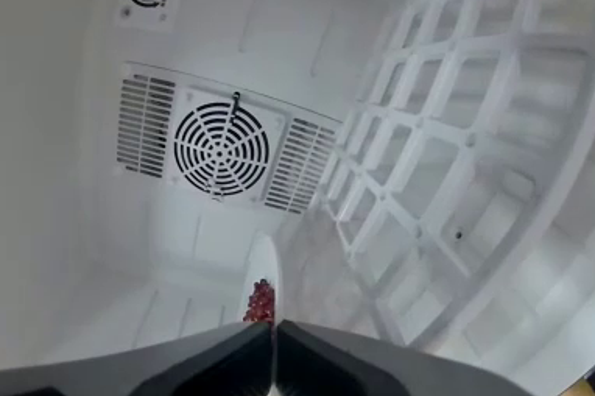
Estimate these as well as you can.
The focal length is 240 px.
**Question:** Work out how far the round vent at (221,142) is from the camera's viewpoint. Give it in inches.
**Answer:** 7.2 in

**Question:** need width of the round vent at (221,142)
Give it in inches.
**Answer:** 3.1 in

